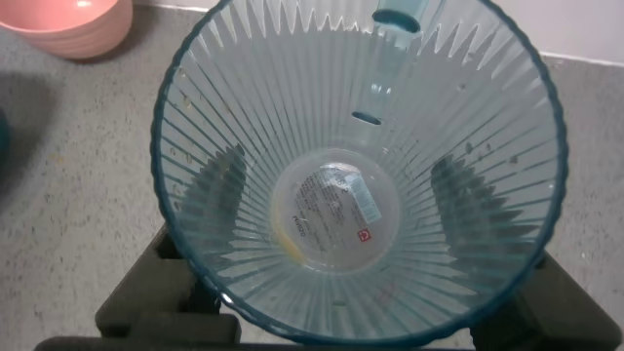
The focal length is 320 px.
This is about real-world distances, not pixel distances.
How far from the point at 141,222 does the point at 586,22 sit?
1.984ft

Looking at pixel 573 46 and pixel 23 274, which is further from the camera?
pixel 573 46

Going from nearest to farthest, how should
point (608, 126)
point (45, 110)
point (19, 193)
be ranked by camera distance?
point (19, 193), point (45, 110), point (608, 126)

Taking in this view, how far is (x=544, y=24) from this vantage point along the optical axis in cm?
42.8

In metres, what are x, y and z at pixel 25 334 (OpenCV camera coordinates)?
(-0.246, 0.135, 0.272)

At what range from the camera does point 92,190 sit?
0.332 metres

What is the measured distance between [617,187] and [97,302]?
580 mm

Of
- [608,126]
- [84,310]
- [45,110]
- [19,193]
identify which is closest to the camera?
[84,310]

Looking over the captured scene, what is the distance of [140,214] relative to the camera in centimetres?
32.4

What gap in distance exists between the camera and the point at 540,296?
0.071 metres

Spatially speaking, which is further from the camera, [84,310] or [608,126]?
[608,126]

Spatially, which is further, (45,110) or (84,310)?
(45,110)

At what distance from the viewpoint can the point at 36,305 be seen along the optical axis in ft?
0.925

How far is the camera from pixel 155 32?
43.6cm

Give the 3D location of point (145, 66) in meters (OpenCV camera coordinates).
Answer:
(-0.213, -0.146, 0.409)

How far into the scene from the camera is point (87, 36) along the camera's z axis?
1.156ft

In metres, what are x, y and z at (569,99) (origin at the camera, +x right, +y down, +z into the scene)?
(0.360, -0.109, 0.433)

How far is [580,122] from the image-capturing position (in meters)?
0.417

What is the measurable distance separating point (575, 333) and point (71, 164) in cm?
42.4

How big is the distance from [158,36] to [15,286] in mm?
334

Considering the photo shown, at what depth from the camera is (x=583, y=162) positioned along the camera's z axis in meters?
0.389

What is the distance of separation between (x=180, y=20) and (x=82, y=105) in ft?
0.589
